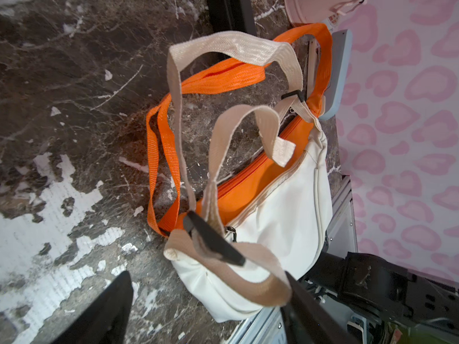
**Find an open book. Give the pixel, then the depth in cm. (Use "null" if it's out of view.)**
null

**Where in the image do you see a cream strap, and how far from the camera (in cm)? (Use "null" if it's out of view.)**
232,50, 17.8 cm

